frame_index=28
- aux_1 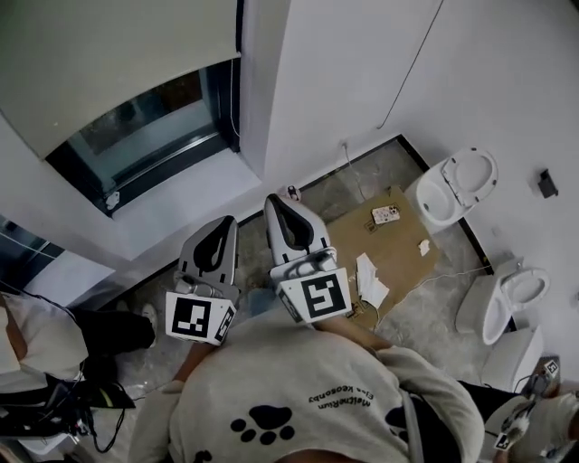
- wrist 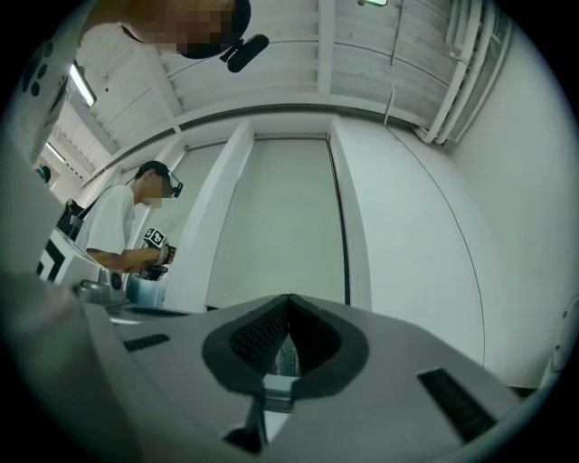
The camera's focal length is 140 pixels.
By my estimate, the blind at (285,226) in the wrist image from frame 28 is 772 millimetres from the camera.
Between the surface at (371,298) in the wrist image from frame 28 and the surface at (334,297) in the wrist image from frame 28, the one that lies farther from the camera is the surface at (334,297) in the wrist image from frame 28.
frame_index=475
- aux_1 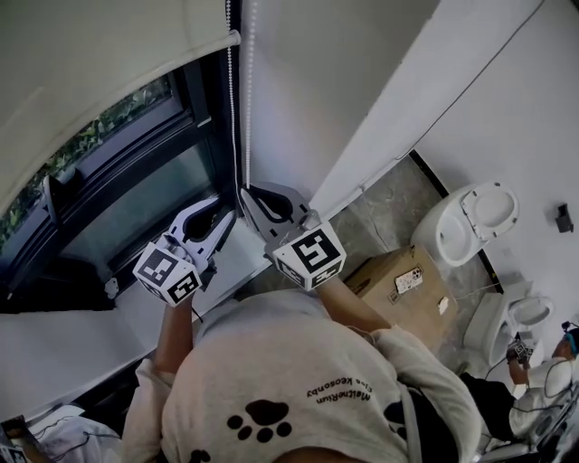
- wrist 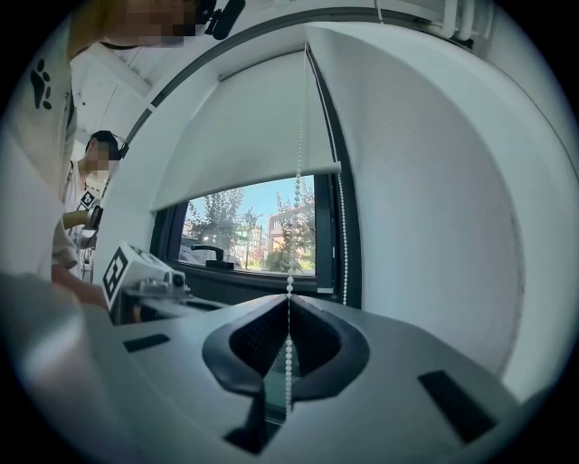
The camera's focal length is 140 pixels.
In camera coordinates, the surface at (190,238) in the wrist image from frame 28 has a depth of 529 millimetres.
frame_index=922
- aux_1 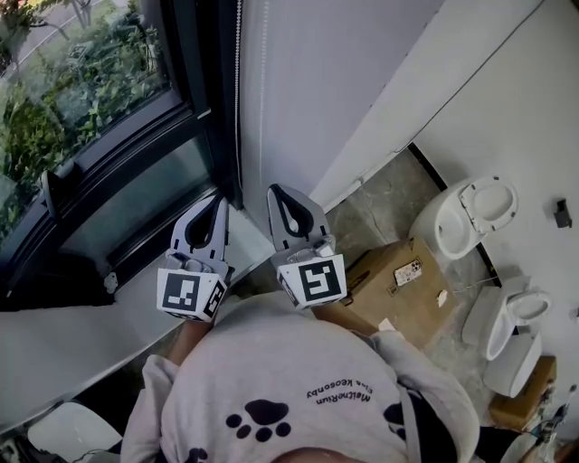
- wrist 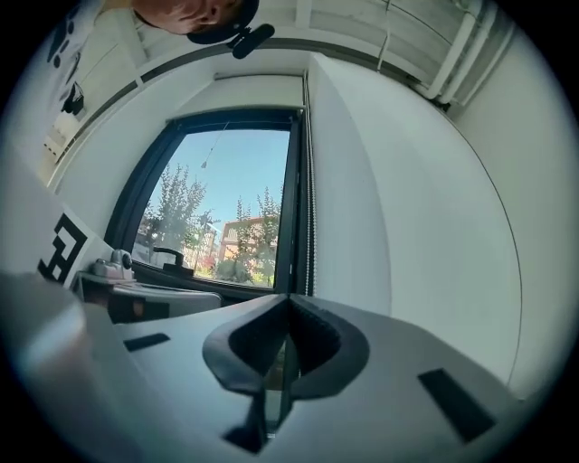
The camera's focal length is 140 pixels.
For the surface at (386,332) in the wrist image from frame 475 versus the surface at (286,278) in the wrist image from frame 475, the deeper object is the surface at (286,278) in the wrist image from frame 475.
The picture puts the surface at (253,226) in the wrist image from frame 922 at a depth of 417 millimetres.
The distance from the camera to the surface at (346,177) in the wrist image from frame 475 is 255 millimetres.
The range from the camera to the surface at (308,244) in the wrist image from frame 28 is 721 millimetres.
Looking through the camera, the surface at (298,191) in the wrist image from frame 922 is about 403 millimetres away.
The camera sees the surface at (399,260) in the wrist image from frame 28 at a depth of 468 millimetres.
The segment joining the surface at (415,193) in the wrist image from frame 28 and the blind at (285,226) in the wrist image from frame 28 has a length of 807 millimetres.
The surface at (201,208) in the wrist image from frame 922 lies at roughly 429 millimetres from the camera.
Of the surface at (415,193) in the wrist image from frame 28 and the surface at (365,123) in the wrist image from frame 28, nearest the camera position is the surface at (415,193) in the wrist image from frame 28.
